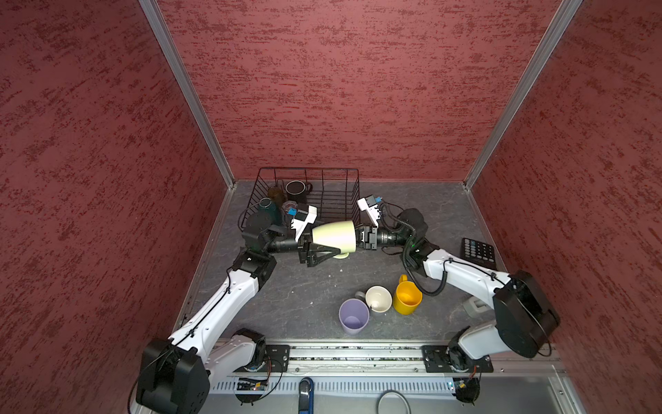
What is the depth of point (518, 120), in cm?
95.3
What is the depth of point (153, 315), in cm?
75.7
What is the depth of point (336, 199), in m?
1.162
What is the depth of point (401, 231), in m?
0.637
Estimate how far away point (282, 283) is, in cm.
91.3
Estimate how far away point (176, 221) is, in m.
0.862
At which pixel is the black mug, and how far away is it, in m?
(297, 190), 1.043 m
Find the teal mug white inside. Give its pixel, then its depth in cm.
(266, 206), 95.7 cm
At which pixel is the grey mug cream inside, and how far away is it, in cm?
(379, 298), 85.9 cm
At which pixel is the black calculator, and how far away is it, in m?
(483, 253), 0.973 m
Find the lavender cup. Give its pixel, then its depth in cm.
(353, 315), 83.1 cm
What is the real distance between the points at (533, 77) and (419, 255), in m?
0.774
